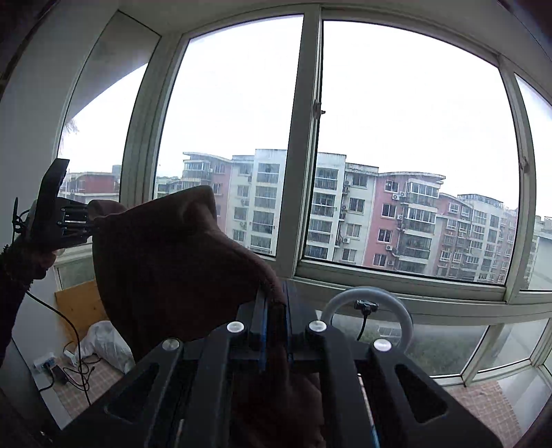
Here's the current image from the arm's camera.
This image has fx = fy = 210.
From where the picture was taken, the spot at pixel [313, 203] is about 617 millimeters away.
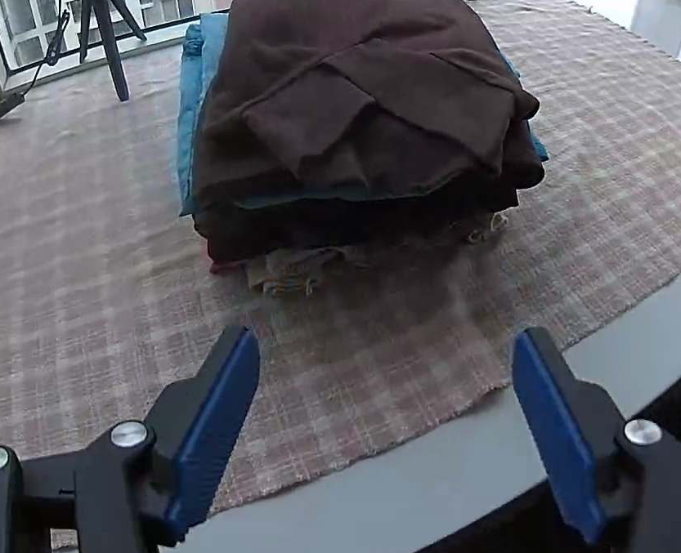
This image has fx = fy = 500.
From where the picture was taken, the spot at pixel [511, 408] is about 330 millimeters away.
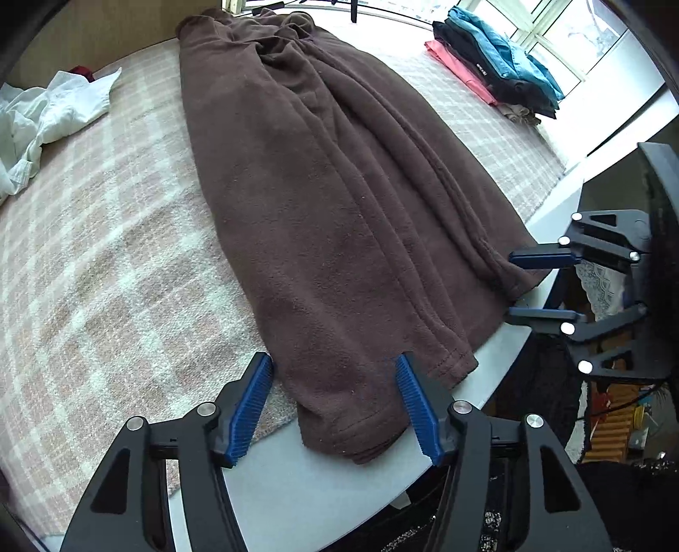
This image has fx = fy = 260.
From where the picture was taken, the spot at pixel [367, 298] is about 162 millimeters away.
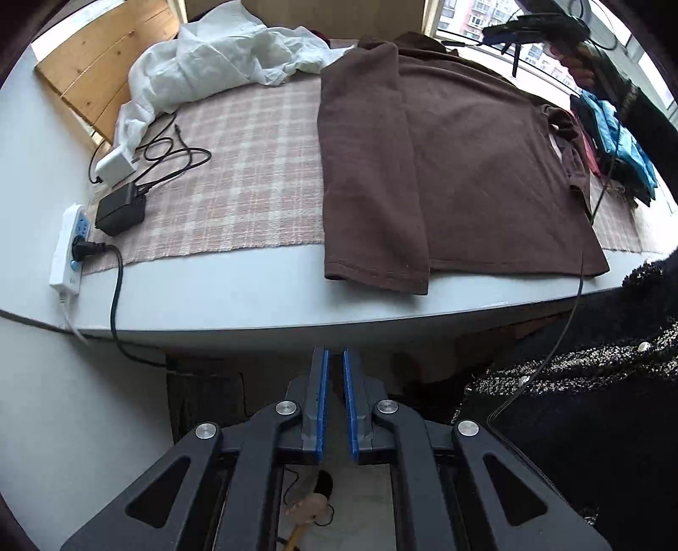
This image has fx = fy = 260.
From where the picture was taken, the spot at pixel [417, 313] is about 227 millimeters away.
